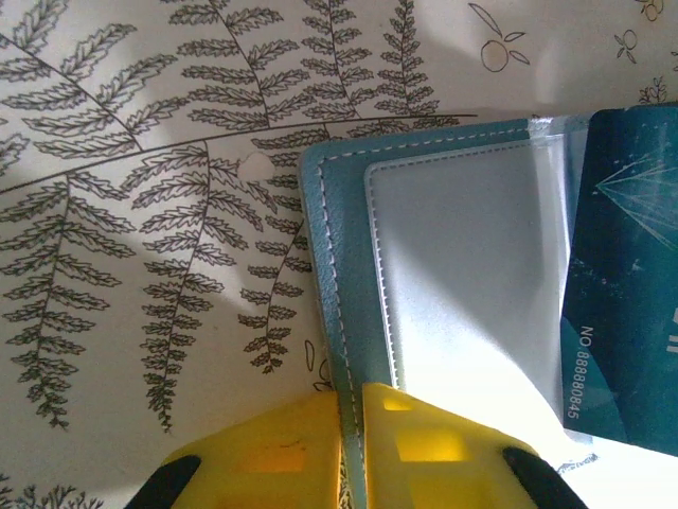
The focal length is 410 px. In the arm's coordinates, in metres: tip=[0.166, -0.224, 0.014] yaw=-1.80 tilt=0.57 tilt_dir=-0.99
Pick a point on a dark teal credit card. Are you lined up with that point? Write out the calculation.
Dark teal credit card: pixel (625, 287)
Where the gripper would land: (350, 406)
Error right in the picture ≈ 0.070 m
Error up in the picture ≈ 0.025 m
Picture right, in the arm's axes = (cos(yaw), sin(yaw)) = (cos(-1.80), sin(-1.80)) = (-0.227, -0.974)
Picture up, in the arm's axes = (-sin(yaw), cos(yaw)) = (0.974, -0.227)
Move = error right × picture right + error up × picture up = 0.070 × (-0.227, -0.974) + 0.025 × (0.974, -0.227) = (0.008, -0.074) m
New position = tip + move = (0.166, -0.224) + (0.008, -0.074) = (0.174, -0.298) m
Distance to move = √(0.008² + (-0.074)²) = 0.074 m
Lined up (within 0.02 m)? 0.074 ≥ 0.02, so no
